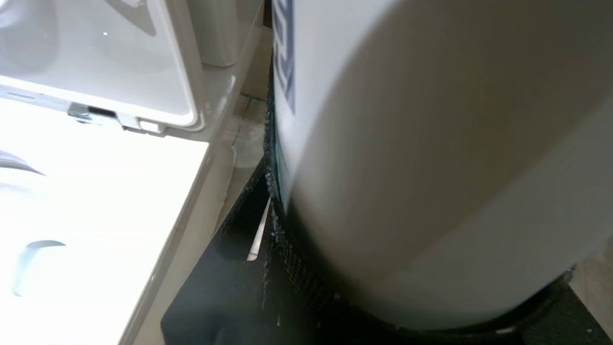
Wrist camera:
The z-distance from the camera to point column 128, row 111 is 380 mm.
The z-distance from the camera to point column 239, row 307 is 73 mm.
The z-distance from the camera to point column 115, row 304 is 356 mm.
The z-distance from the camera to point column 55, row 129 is 410 mm.
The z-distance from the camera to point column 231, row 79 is 442 mm.
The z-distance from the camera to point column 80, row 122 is 416 mm.
